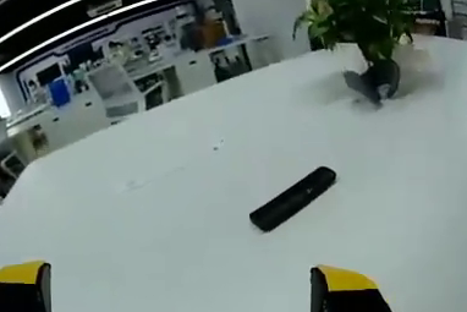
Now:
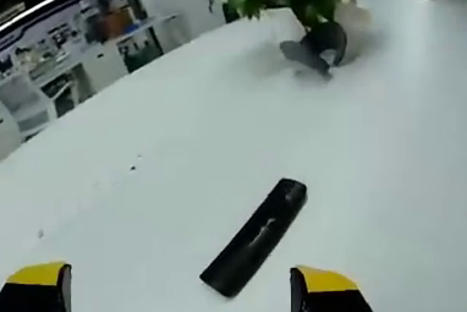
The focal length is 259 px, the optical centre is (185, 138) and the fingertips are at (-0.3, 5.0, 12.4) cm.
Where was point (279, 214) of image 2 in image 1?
[313, 187]
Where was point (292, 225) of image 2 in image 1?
[321, 196]
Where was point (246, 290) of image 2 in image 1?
[279, 229]
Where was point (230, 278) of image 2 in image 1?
[270, 221]
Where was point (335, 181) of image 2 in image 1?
[362, 180]
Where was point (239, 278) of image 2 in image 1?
[276, 220]
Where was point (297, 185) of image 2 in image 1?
[330, 172]
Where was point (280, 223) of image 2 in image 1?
[312, 193]
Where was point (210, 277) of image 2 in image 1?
[257, 217]
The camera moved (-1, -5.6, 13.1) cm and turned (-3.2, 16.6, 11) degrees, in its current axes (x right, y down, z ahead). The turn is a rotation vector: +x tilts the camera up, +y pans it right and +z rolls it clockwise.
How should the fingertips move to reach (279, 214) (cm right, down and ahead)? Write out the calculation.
In image 1: (313, 187)
Lens distortion: large, but it has little effect on this depth
Corrected for the turn = (313, 187) rotated by (3.2, -16.6, -11) degrees = (234, 152)
Shift in y = 152 - 214 = -62 px
Pixels from centre = 152 - 138 = 14 px
Depth = (focal length * move down - pixels from centre * move ahead) / shift = (259 * (-5.6) - 14 * 13.1) / (-62) = (-1450.4 - 183.4) / (-62) = -1633.8 / (-62) = 26.4 cm
Right of the camera ~ 10.3 cm
Down from the camera ~ 8.4 cm
Offset = (right, down, depth) - fingertips = (10.3, 8.4, 26.4) - (-0.3, 5.0, 12.4) = (10.6, 3.4, 14.0) cm
Between the fingers? no
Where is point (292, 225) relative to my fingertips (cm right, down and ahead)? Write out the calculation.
In image 1: (321, 196)
Lens distortion: too large to triangulate
Depth by eye ~ 24.7 cm
Right of the camera ~ 11.4 cm
Down from the camera ~ 9.3 cm
Offset = (right, down, depth) - fingertips = (11.4, 9.3, 24.7) - (-0.3, 5.0, 12.4) = (11.7, 4.3, 12.3) cm
Between the fingers? no
